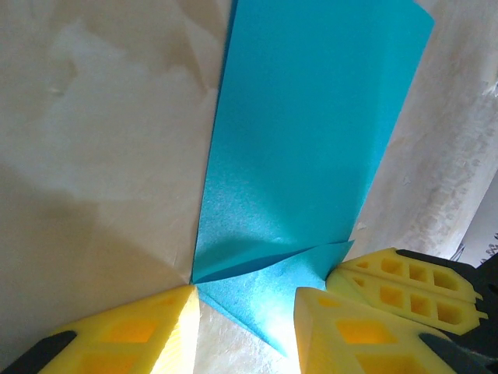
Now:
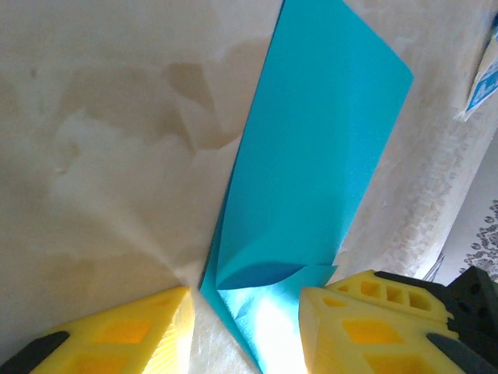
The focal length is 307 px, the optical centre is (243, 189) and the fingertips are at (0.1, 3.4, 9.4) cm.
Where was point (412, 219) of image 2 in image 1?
[430, 207]
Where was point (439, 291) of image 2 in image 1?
[467, 271]
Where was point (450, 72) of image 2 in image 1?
[484, 36]
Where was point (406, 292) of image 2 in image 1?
[430, 271]
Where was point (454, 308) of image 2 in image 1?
[483, 289]
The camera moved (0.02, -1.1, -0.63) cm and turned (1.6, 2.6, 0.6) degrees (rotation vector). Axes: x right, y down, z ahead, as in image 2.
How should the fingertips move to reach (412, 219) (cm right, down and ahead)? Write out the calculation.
Same point in image 1: (430, 207)
Lens distortion: small
Without the rotation = (430, 207) rotated by (-1.6, -2.6, -0.6) degrees = (412, 213)
Disparity in y = 213 - 219 = -6 px, too small to triangulate
Depth by eye: about 28.4 cm
Right of the camera = (x - centre x) * depth / focal length = (412 - 243) * 28.4 / 307 = 15.6 cm
Down from the camera = (y - centre y) * depth / focal length = (219 - 189) * 28.4 / 307 = 2.8 cm
From the fingertips = (right, down, depth) - fingertips = (15.6, 2.8, 28.4) - (0.1, 3.4, 9.4) = (15.5, -0.6, 19.0) cm
If I closed now, would that point be between the fingertips? no
